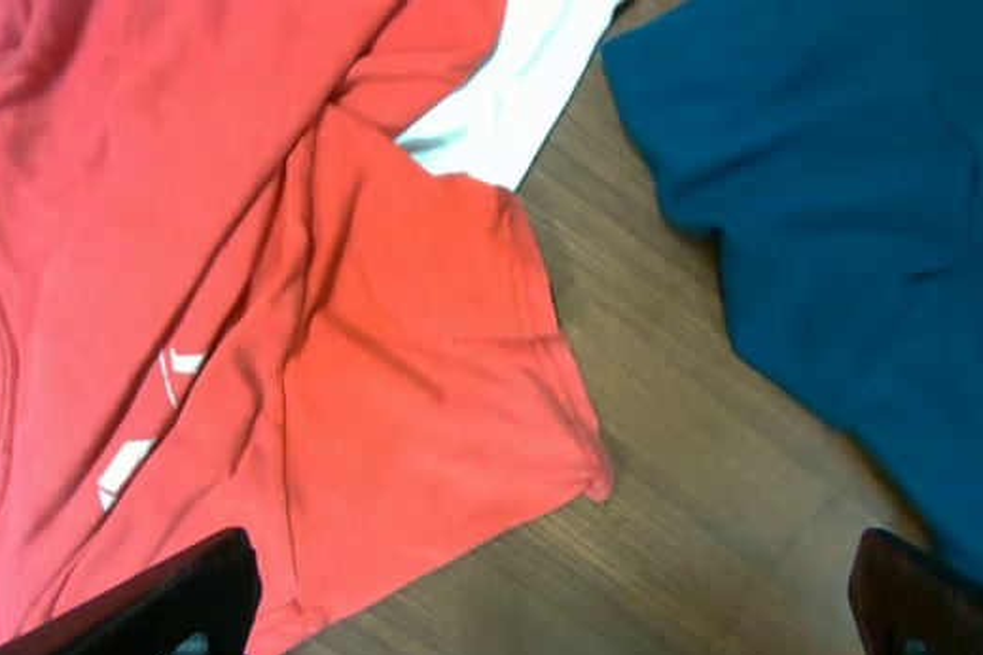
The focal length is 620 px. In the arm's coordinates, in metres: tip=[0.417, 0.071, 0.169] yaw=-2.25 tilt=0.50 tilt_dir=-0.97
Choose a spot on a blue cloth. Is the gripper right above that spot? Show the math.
Blue cloth: at (868, 141)
Where the gripper would land: (495, 428)
Offset right in the image ≈ 0.164 m
Offset up in the image ≈ 0.128 m
Image right, in the arm's axes = (cos(yaw), sin(yaw)) = (cos(-2.25), sin(-2.25)) = (-0.628, -0.778)
Image up, in the arm's axes = (-sin(yaw), cos(yaw)) = (0.778, -0.628)
Move = offset right × image right + offset up × image up = 0.164 × (-0.628, -0.778) + 0.128 × (0.778, -0.628) = (-0.003, -0.208) m
Target = tip + move = (0.417, 0.071) + (-0.003, -0.208) = (0.414, -0.137) m
Distance to move = √((-0.003)² + (-0.208)²) = 0.208 m
Lined up (within 0.02 m)? 0.208 ≥ 0.02, so no
